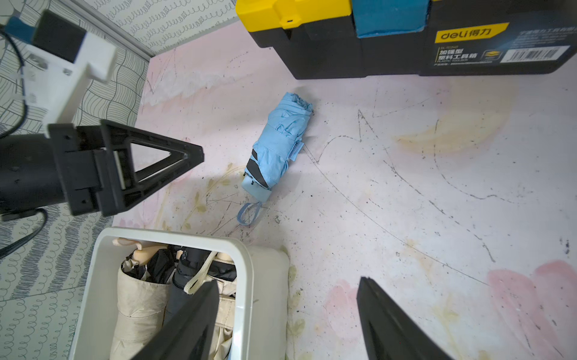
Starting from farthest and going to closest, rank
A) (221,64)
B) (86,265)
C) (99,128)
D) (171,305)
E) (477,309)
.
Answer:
(86,265) → (221,64) → (171,305) → (477,309) → (99,128)

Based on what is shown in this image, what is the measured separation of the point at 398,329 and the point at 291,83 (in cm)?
38.6

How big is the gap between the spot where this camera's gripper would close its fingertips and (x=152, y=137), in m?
0.160

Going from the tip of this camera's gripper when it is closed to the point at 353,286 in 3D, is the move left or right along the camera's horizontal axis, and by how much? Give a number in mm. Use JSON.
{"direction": "right", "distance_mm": 91}

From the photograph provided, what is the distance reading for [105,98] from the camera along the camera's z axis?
602 millimetres

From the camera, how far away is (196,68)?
1.762 ft

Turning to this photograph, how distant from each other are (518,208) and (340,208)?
19.0cm

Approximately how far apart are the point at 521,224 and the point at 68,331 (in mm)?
949

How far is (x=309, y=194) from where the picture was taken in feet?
1.071

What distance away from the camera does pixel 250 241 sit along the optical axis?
0.358 m

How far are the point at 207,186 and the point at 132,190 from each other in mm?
277

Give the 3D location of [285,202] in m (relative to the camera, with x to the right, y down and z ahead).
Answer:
(-0.001, 0.041, 0.343)

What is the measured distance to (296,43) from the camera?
10.80 inches

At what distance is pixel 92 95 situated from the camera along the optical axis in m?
0.575

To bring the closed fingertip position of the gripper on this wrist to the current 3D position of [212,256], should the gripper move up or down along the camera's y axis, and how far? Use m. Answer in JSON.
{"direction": "down", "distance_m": 0.044}

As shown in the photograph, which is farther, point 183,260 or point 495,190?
point 183,260

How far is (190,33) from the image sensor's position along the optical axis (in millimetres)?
599

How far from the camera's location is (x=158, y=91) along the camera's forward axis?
1.972 ft

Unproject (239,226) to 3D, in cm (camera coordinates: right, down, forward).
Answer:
(-8.7, 8.7, 37.6)

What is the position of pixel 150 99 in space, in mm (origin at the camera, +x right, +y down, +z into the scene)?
(-414, -218, 615)

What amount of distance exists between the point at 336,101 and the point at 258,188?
7.37 inches

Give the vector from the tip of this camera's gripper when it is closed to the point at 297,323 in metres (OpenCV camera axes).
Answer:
(0.016, 0.150, 0.200)

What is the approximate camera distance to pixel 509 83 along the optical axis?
0.241 meters

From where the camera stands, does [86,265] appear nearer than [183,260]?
No

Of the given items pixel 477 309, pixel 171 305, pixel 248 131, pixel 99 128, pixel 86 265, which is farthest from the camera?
pixel 86 265

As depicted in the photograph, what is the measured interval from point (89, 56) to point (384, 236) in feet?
1.167

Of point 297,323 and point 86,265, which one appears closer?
point 297,323
